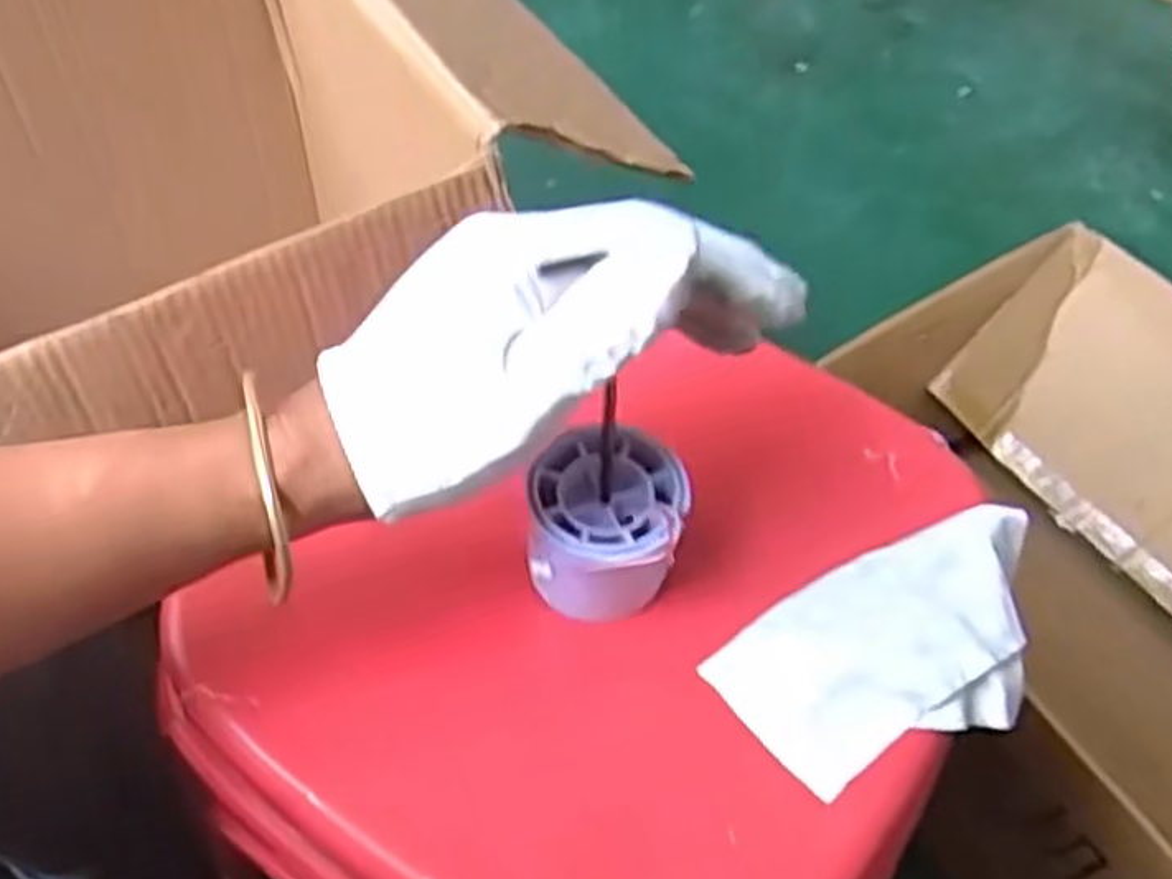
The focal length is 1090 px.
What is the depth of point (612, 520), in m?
0.36
